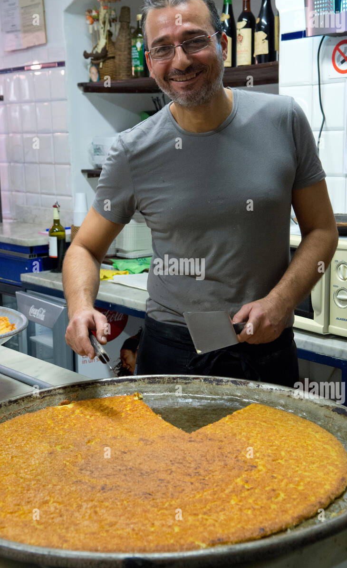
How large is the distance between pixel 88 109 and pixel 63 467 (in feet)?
11.4

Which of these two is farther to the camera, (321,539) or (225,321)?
(225,321)

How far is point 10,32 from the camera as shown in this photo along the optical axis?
4.41 meters

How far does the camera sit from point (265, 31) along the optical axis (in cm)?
297

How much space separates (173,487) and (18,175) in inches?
158

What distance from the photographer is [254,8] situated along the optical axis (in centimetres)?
343

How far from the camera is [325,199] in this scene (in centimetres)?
158

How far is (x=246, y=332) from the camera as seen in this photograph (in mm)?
1284

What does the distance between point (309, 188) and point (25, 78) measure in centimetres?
334

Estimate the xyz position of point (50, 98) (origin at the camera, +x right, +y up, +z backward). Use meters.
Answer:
(-0.83, 1.26, -4.17)

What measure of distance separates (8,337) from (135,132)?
0.62 m

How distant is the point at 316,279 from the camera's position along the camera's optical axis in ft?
5.14

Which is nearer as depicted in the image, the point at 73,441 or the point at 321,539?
the point at 321,539

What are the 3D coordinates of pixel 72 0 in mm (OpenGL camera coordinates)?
(-627, 1762, -3831)

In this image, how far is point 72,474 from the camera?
0.99 metres

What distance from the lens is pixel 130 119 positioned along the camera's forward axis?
14.3ft

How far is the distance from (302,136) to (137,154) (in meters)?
0.42

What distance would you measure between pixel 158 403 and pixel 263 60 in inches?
85.0

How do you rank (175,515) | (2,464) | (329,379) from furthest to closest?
(329,379) → (2,464) → (175,515)

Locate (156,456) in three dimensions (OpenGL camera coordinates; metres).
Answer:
(-0.03, -0.30, -1.05)

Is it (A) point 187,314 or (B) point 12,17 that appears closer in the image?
(A) point 187,314

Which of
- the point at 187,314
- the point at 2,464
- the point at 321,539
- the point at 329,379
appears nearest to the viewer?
the point at 321,539

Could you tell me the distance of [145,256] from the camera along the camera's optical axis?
373 cm
